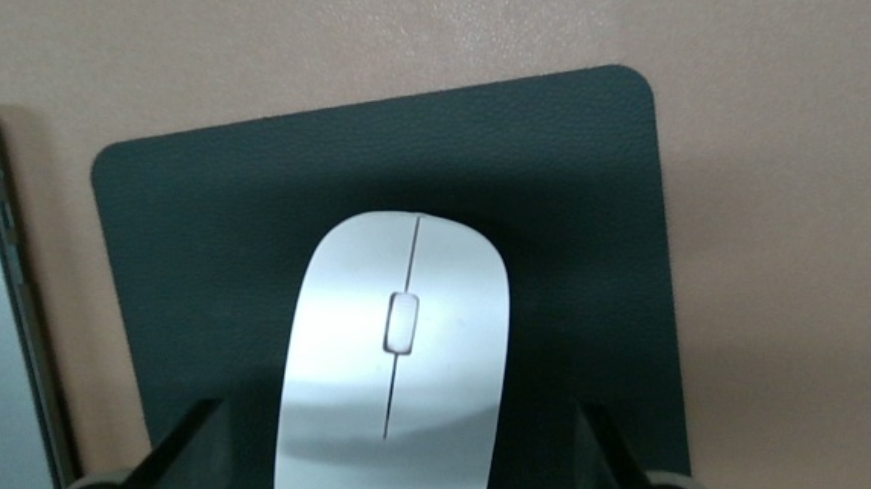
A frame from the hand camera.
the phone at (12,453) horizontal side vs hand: Left
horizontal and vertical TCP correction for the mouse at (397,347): Left 0.1 centimeters, then up 2.4 centimeters
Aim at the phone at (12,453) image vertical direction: Down
